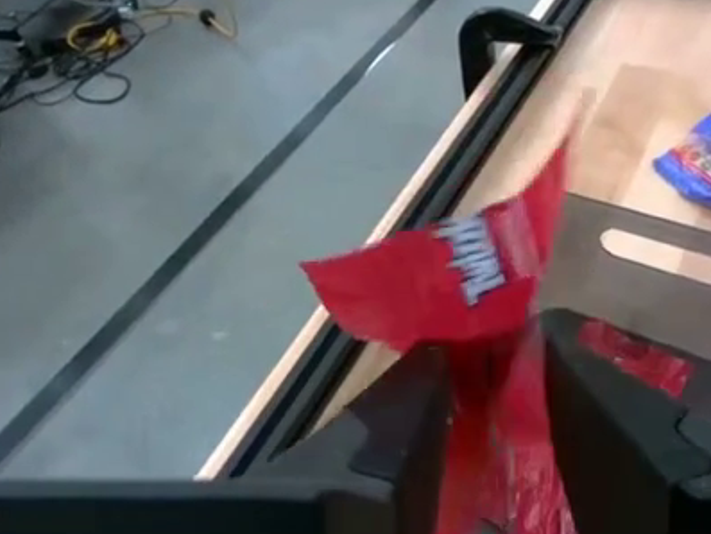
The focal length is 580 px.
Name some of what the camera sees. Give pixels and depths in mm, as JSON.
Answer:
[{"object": "red packet", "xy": [448, 271], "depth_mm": 96}]

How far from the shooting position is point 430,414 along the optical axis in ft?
0.25

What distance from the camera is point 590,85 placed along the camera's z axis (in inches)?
16.08

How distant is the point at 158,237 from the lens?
1.78m

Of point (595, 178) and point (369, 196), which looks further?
point (369, 196)

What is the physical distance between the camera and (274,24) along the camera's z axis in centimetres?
241.5

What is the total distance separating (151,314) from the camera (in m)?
1.60

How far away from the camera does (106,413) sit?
144.8cm

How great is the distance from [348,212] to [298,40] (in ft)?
3.27

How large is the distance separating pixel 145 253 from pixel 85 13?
1.65 metres

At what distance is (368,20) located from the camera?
2.25 m

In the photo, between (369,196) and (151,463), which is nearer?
(151,463)

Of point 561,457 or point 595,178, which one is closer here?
point 561,457

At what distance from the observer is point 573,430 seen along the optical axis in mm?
84

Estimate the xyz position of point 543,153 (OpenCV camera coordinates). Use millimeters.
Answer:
(128, -77, 380)

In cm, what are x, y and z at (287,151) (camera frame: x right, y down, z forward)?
(-20.8, -36.5, 188.1)

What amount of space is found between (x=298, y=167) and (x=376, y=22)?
799 mm

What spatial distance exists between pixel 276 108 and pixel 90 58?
1085 mm
